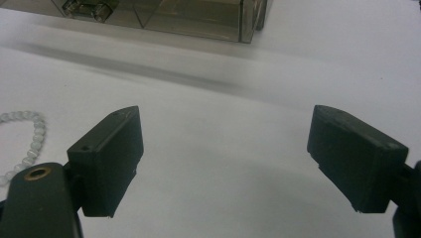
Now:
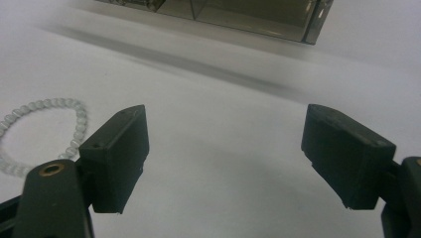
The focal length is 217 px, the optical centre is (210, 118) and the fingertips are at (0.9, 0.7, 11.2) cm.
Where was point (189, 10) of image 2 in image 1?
[136, 19]
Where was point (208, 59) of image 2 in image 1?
[164, 64]
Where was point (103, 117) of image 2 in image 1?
[61, 126]
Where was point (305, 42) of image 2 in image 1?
[242, 41]
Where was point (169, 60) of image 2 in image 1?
[127, 68]
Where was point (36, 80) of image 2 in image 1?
out of view
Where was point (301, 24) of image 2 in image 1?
[236, 25]
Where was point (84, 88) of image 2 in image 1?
[43, 100]
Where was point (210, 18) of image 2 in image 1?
[157, 26]
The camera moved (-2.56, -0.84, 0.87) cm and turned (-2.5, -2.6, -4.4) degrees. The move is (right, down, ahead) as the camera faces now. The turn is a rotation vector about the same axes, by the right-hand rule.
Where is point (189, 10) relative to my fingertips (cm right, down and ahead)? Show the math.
In image 1: (136, 19)
Lens distortion: small
With the camera's turn undone = (136, 19) rotated by (2.5, 2.6, 4.4) degrees = (154, 4)
Shift in x = 154 - 189 = -35 px
Pixels from centre = 154 - 210 = -56 px
Depth = (focal length * move right - pixels from centre * move ahead) / shift = (217 * (-2.56) - (-56) * 0.87) / (-35) = (-555.52 - (-48.72)) / (-35) = -506.8 / (-35) = 14.5 cm
Right of the camera = (x - centre x) * depth / focal length = (189 - 210) * 14.5 / 217 = -1.4 cm
Down from the camera = (y - centre y) * depth / focal length = (10 - 118) * 14.5 / 217 = -7.2 cm
From the fingertips = (right, down, depth) - fingertips = (-1.4, -7.2, 14.5) - (0.9, 0.7, 11.2) = (-2.3, -7.9, 3.3) cm
Between the fingers? no
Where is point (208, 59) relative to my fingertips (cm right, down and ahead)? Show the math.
In image 1: (164, 64)
Lens distortion: small
With the camera's turn undone = (164, 64) rotated by (2.5, 2.6, 4.4) degrees = (178, 51)
Shift in x = 178 - 208 = -30 px
Pixels from centre = 178 - 210 = -32 px
Depth = (focal length * move right - pixels from centre * move ahead) / shift = (217 * (-2.56) - (-32) * 0.87) / (-30) = (-555.52 - (-27.84)) / (-30) = -527.68 / (-30) = 17.6 cm
Right of the camera = (x - centre x) * depth / focal length = (208 - 210) * 17.6 / 217 = -0.2 cm
Down from the camera = (y - centre y) * depth / focal length = (59 - 118) * 17.6 / 217 = -4.8 cm
From the fingertips = (right, down, depth) - fingertips = (-0.2, -4.8, 17.6) - (0.9, 0.7, 11.2) = (-1.1, -5.5, 6.4) cm
Between the fingers? no
